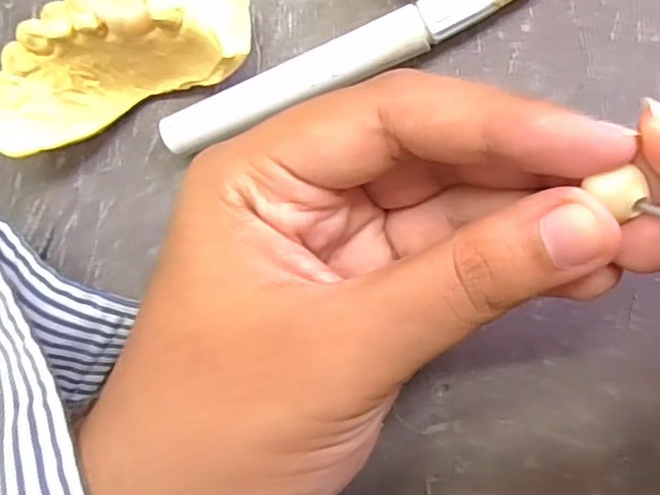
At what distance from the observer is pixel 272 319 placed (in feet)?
0.38

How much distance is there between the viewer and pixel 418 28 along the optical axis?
14.6cm

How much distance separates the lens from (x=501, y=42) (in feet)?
0.50

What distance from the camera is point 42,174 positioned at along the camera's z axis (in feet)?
0.61

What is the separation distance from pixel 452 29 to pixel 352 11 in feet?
0.10

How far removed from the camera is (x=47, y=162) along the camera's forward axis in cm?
18.6

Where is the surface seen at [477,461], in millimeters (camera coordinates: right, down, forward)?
(41, 57, 169)

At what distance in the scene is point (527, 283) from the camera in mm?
106

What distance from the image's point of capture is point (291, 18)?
0.542 feet

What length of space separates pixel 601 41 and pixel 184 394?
0.411 ft

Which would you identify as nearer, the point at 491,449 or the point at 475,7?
the point at 475,7

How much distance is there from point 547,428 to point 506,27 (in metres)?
0.11

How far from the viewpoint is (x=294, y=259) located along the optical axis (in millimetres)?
123

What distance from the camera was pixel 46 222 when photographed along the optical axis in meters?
0.19

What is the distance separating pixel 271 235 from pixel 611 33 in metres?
0.10

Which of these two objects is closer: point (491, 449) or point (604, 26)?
point (604, 26)

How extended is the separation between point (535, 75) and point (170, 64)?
0.09 metres

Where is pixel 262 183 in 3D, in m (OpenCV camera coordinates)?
(-0.012, -0.013, 0.121)

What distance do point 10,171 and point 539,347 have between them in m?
0.16

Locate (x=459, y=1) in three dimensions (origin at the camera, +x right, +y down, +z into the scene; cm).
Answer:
(3.2, -6.0, 14.3)
